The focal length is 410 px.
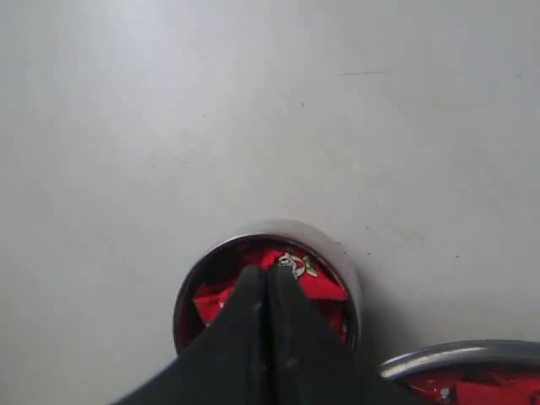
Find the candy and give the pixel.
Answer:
(297,265)

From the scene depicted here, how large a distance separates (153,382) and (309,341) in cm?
2.9

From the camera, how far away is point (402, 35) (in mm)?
228

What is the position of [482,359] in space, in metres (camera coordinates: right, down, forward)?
(0.089, 0.073, 0.175)

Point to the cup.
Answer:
(331,246)

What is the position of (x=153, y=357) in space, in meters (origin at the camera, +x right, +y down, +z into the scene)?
(-0.065, 0.097, 0.236)

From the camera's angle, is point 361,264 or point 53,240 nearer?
point 361,264

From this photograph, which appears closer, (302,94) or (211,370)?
(211,370)

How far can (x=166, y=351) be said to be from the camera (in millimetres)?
235

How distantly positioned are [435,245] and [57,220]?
217 mm

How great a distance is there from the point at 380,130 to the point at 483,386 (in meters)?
0.129

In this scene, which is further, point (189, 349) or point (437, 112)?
point (437, 112)

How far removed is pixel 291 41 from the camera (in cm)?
23.8

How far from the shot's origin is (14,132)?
0.863ft

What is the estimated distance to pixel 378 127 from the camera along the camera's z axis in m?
0.226

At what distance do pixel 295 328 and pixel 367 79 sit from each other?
177 millimetres

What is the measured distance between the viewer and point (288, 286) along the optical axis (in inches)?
3.99

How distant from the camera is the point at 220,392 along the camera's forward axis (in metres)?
0.061

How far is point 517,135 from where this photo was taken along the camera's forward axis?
21.4 centimetres
